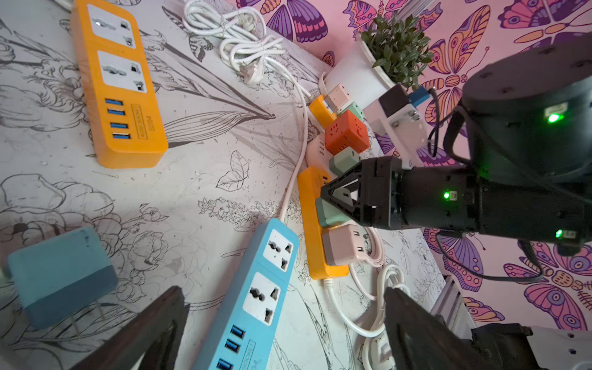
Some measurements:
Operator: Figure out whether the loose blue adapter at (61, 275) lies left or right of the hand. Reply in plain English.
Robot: Going by the photo, left.
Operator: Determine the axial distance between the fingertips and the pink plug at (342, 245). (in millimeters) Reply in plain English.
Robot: Approximately 134 mm.
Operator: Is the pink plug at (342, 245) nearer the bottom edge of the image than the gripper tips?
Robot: No.
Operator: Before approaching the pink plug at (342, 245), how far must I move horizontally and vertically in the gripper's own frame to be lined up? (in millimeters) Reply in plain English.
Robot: Move 69 mm to the right and 95 mm down.
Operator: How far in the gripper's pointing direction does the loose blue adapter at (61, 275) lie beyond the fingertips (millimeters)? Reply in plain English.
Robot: The loose blue adapter at (61, 275): 25 mm.
